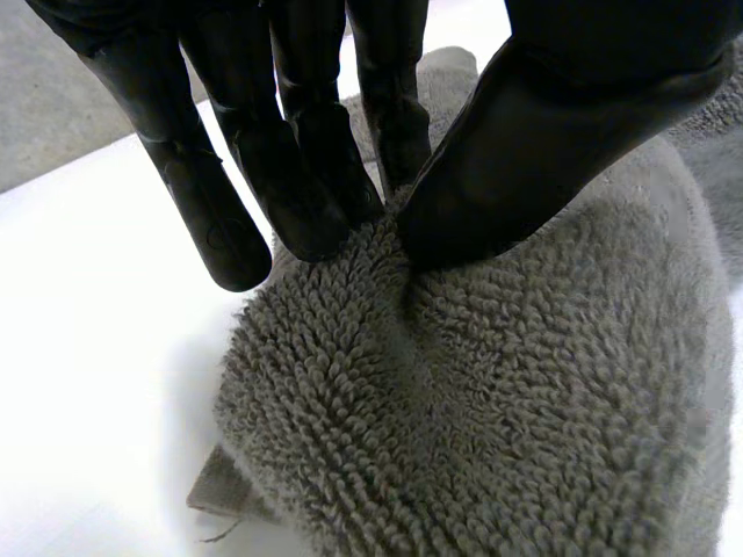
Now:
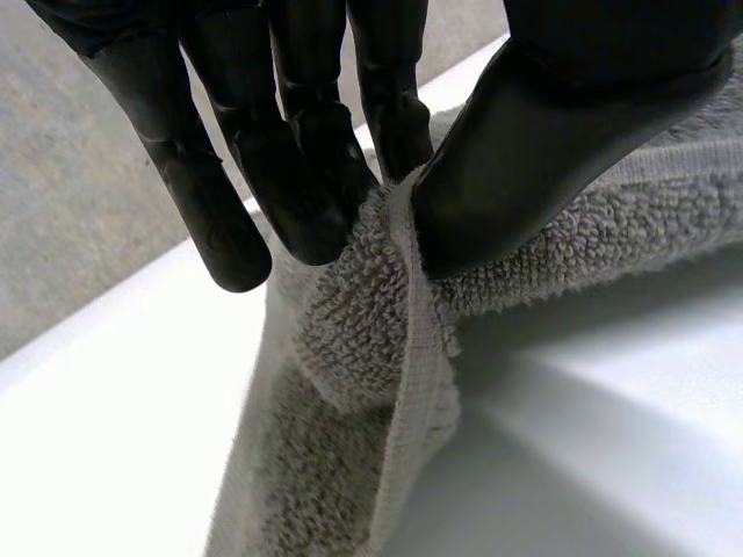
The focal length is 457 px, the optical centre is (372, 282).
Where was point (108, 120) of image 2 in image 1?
out of view
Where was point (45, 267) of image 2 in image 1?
out of view
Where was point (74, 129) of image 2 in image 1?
out of view
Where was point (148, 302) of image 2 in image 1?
out of view
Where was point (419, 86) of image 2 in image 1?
hidden
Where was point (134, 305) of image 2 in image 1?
out of view
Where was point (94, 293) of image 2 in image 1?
out of view
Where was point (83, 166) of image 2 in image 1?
out of view
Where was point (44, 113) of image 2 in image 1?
out of view
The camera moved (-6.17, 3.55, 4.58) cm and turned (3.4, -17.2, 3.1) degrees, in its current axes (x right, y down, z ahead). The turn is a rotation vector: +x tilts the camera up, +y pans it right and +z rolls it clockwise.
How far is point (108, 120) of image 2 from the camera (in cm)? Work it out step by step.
In image 1: out of view, so can't triangulate
Depth: about 51.4 cm
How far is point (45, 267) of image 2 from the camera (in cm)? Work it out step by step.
In image 1: out of view, so can't triangulate
Depth: about 51.8 cm
